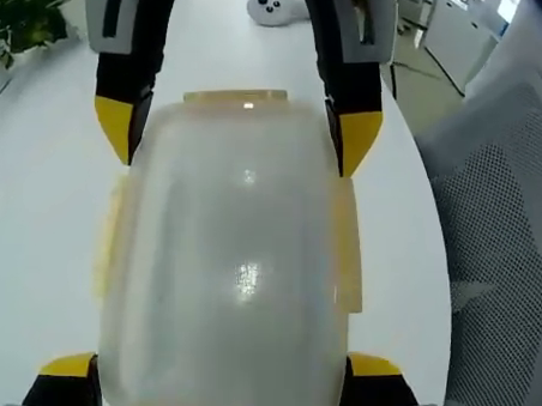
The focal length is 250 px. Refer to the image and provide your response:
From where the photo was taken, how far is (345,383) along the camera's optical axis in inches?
3.12

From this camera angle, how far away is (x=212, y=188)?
0.472 ft

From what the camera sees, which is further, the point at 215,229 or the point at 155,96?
the point at 155,96

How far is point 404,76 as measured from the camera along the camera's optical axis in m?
1.619

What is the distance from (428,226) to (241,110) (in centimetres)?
18.1

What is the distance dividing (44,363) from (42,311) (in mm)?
48

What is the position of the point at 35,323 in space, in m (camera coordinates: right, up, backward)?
(-0.205, -0.100, -0.131)

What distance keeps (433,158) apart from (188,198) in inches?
9.67

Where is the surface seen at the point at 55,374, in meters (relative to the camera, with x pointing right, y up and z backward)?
(-0.078, -0.061, -0.051)

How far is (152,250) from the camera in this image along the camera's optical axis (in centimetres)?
12.7

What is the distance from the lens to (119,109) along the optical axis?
9.9 centimetres

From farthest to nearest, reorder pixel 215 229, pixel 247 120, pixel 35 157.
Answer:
1. pixel 35 157
2. pixel 247 120
3. pixel 215 229

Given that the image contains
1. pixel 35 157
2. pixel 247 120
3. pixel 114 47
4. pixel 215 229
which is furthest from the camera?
pixel 35 157

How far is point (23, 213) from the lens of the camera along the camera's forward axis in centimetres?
17.6

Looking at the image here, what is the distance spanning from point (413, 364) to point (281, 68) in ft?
1.048

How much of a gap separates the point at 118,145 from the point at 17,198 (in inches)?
8.73

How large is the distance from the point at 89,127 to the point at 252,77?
0.192 meters

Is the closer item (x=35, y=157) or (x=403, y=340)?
(x=403, y=340)

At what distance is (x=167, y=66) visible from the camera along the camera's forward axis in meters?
0.273

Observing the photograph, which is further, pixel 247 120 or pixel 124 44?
pixel 247 120

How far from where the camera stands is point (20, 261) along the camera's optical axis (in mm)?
154

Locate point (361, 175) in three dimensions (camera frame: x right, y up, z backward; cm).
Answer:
(7.9, 2.5, -21.1)

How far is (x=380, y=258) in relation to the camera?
180mm
